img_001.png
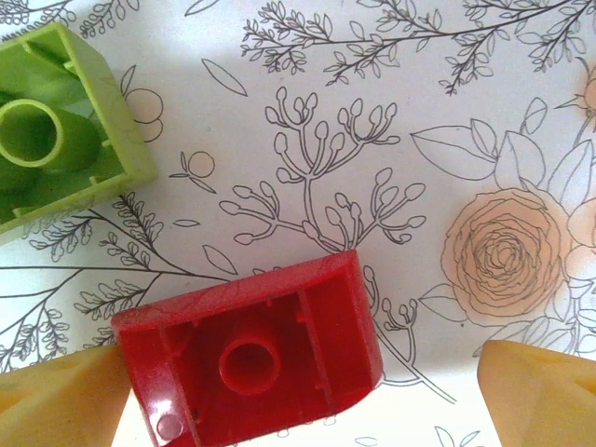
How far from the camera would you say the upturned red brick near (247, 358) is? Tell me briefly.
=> About 82mm.
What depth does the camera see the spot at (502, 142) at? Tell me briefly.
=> It's roughly 101mm from the lens.
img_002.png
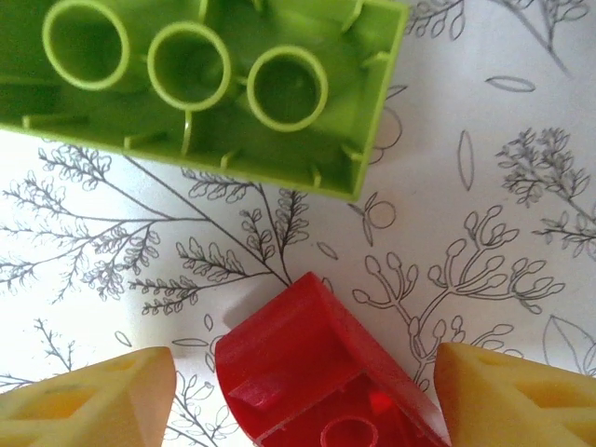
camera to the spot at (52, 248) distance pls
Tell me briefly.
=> The spot at (52, 248) sits about 89mm away.
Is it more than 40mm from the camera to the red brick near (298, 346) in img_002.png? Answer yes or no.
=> yes
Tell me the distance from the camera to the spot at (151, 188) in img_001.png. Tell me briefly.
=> Close to 94mm.
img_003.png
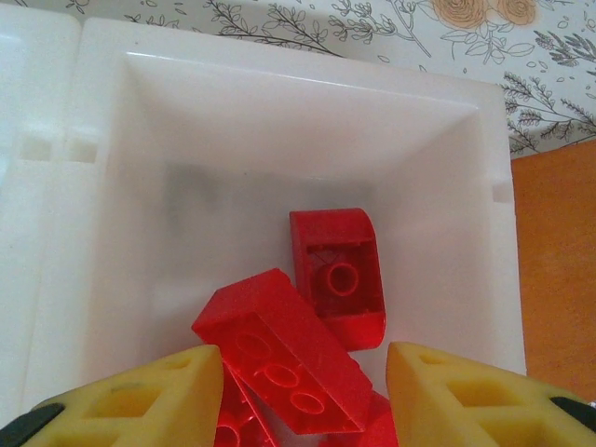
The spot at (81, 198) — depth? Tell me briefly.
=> Roughly 82mm from the viewpoint.
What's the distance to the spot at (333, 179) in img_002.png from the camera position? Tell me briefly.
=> Roughly 71mm from the viewpoint.
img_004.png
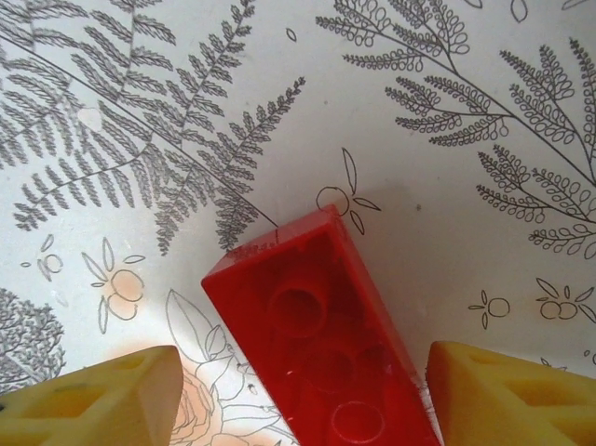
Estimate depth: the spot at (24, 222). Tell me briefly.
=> 108mm, roughly.
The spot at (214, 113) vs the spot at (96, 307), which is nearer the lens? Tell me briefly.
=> The spot at (214, 113).
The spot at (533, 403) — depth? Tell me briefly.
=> I'd estimate 71mm.
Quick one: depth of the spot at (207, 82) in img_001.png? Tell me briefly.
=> Around 93mm.
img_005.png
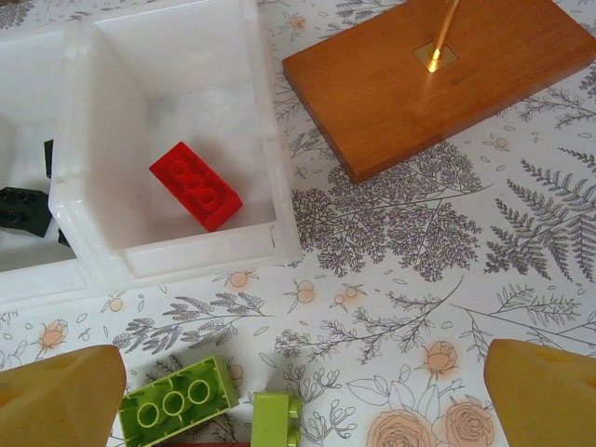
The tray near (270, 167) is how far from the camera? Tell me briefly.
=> About 195mm from the camera.
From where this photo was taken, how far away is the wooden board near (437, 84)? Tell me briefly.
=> Estimated at 271mm.
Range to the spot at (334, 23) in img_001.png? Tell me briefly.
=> 94mm or so.
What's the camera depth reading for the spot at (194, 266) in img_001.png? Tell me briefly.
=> 98mm or so.
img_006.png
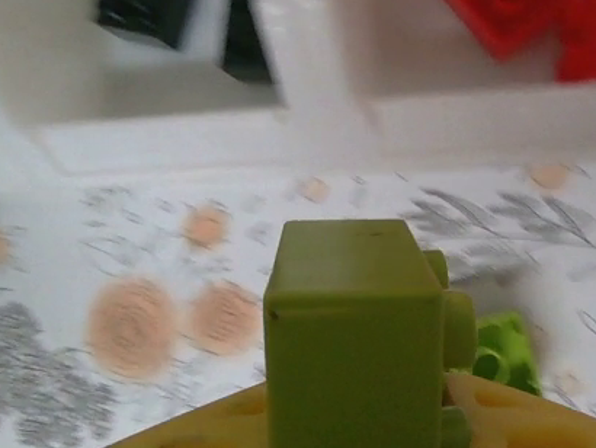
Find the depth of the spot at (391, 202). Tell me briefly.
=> Roughly 218mm from the viewpoint.
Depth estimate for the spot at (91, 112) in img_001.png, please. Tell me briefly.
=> I'd estimate 90mm.
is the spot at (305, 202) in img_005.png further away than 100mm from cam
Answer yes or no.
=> yes
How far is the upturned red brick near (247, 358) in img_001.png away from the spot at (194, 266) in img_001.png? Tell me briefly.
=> Roughly 30mm in a straight line.
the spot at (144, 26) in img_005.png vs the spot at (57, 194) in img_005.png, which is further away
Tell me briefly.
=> the spot at (144, 26) in img_005.png
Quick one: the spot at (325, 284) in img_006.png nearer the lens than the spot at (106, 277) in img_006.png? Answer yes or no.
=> yes
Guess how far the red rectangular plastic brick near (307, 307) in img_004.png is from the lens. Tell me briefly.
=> Looks like 77mm.
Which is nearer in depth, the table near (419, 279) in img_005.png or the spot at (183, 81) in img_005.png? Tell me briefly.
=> The table near (419, 279) in img_005.png is nearer the lens.
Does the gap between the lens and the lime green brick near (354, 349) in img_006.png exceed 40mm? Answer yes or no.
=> yes
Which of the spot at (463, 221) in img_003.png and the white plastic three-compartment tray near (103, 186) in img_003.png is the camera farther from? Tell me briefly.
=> My answer is the spot at (463, 221) in img_003.png.
